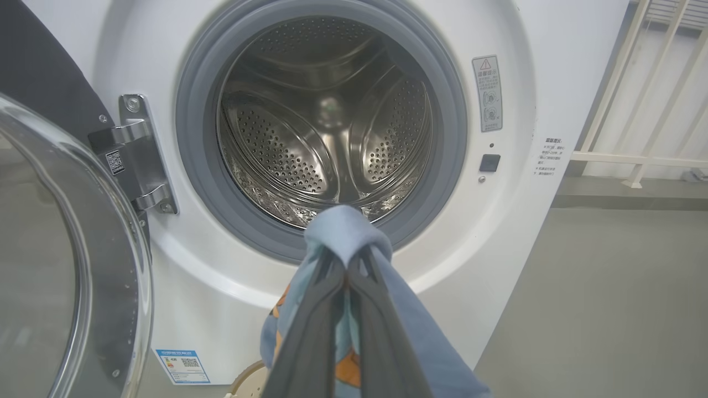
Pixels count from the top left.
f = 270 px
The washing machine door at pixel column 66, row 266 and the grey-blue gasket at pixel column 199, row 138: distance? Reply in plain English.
A string stretched from the washing machine door at pixel column 66, row 266 to the grey-blue gasket at pixel column 199, row 138 would measure 16.2 cm.
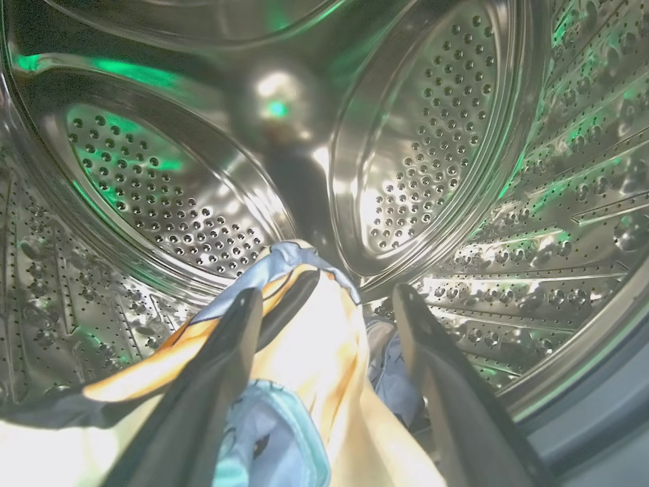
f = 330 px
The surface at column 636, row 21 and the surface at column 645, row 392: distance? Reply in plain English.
A string stretched from the surface at column 636, row 21 to the surface at column 645, row 392 would measure 24.0 cm.
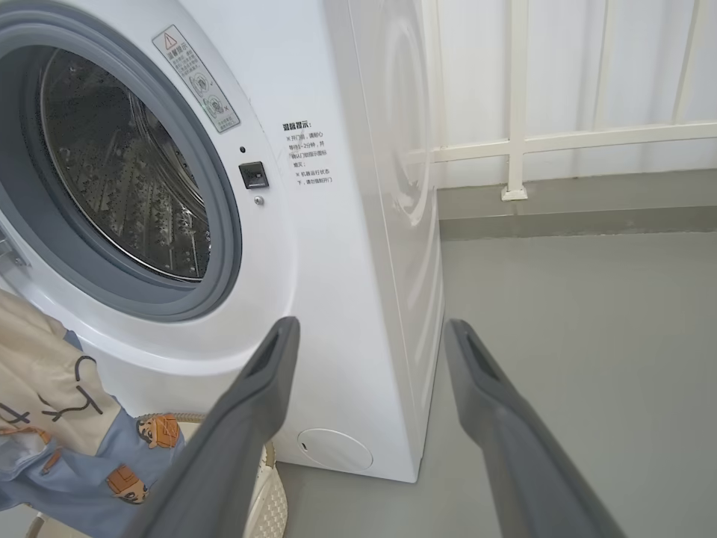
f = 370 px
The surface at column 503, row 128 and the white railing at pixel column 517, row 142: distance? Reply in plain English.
A string stretched from the surface at column 503, row 128 to the white railing at pixel column 517, row 142 would measure 5.3 cm.
